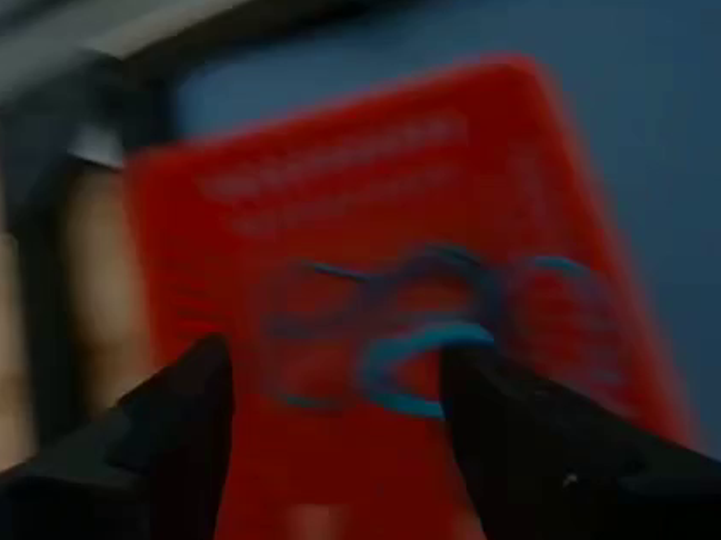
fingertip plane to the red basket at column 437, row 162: 8.0 cm.
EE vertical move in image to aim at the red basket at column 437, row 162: Up.
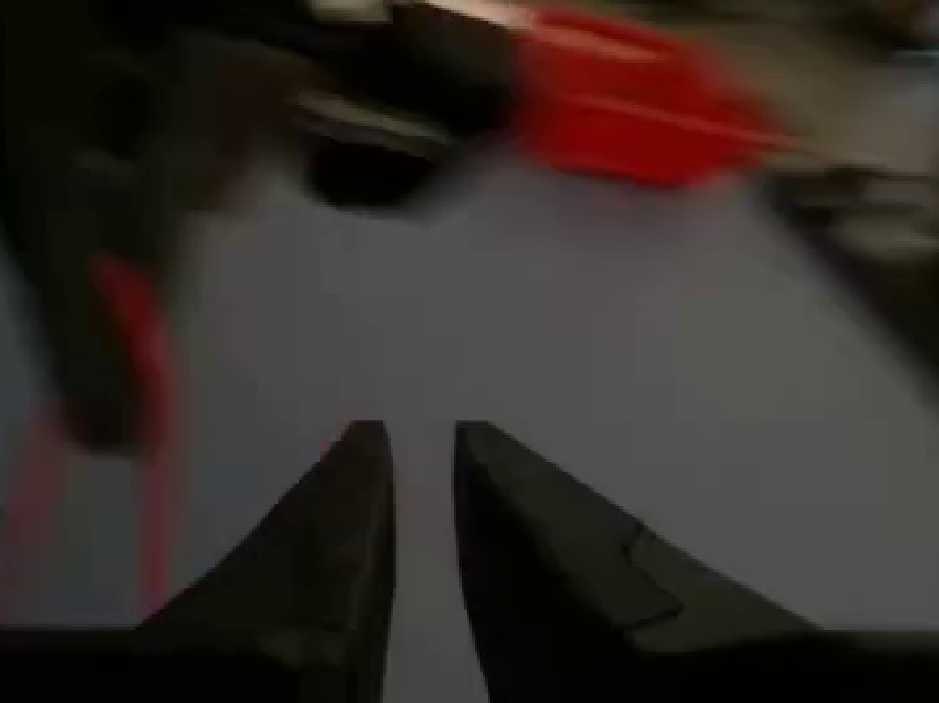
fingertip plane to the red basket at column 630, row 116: 42.1 cm.
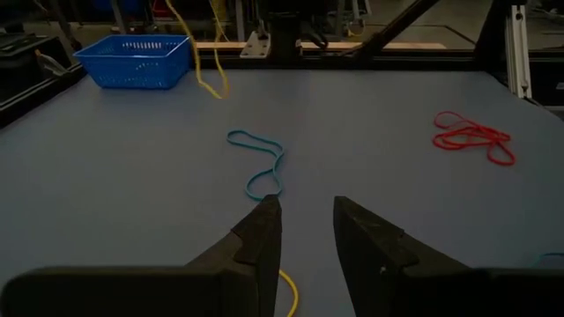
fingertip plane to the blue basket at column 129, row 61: 35.2 cm.
